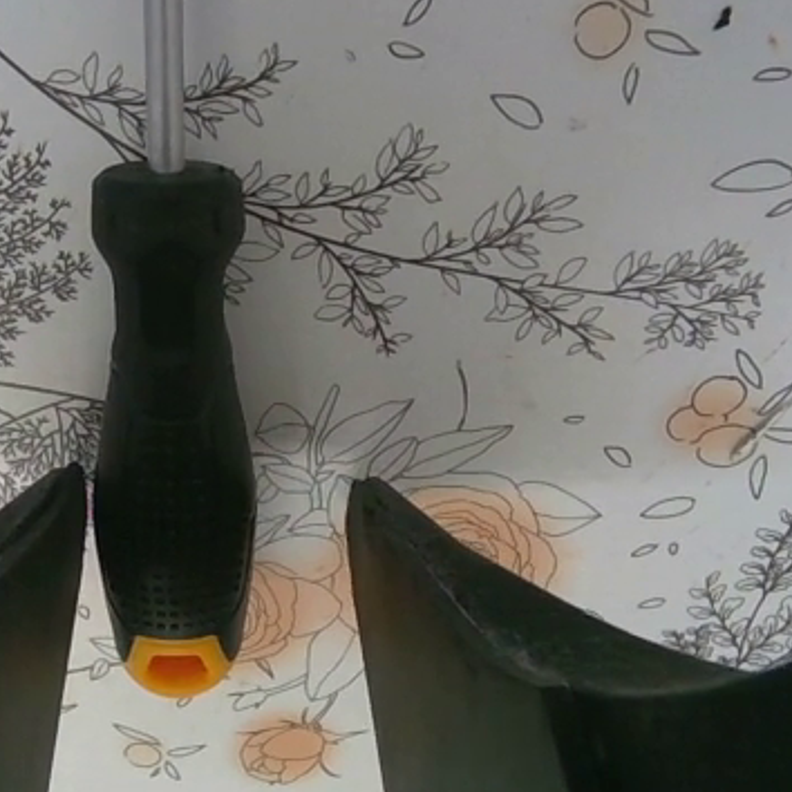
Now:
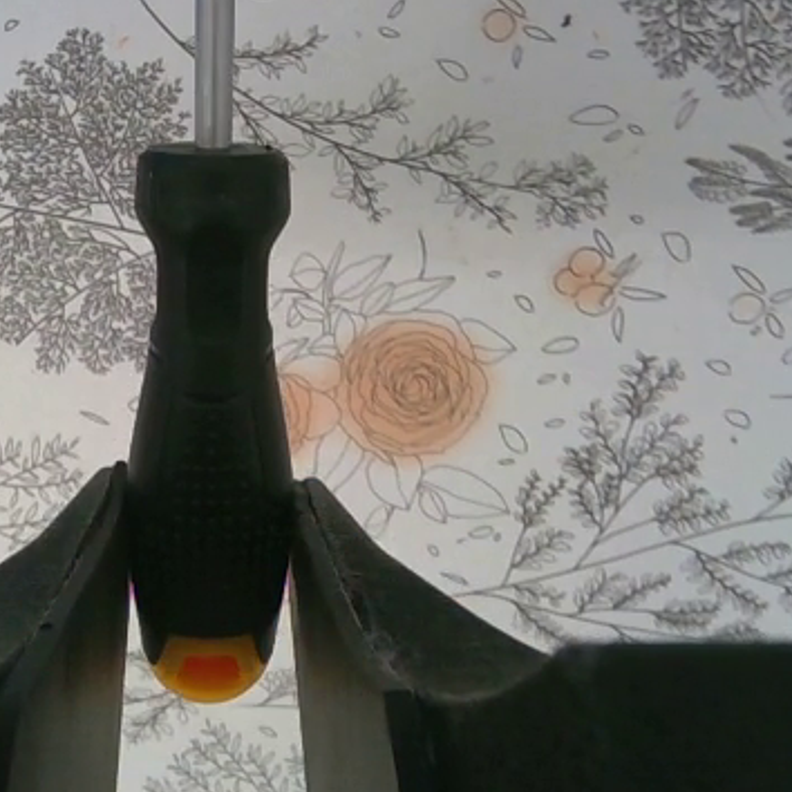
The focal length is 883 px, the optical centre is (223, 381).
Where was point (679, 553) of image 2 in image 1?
out of view
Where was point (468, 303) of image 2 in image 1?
[532, 459]
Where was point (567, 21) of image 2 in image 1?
[723, 18]
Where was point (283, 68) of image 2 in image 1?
[221, 119]
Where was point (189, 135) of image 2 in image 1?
[70, 235]
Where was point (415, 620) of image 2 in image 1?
on the gripper
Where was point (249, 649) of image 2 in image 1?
moved
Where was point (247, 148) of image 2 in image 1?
moved
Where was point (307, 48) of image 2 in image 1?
[262, 83]
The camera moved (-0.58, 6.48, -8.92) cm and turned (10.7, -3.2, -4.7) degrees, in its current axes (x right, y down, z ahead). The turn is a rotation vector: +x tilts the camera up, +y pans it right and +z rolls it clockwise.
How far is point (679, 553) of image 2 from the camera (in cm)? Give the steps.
Same point in image 1: out of view, so can't triangulate
Depth ≈ 24.0 cm
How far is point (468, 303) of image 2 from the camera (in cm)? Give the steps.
Same point in image 1: (532, 459)
Lens distortion: small
Corrected for the turn = (532, 459) rotated by (-10.7, 3.2, 4.7) degrees = (587, 663)
Disparity in y = 663 - 303 = 360 px
Pixels from centre = 663 - 381 = 282 px
Depth = (focal length × move down - pixels from centre × move ahead) / disparity = (883 × 6.48 - 282 × (-8.92)) / 360 = (5721.84 - (-2515.44)) / 360 = 8237.28 / 360 = 22.9 cm
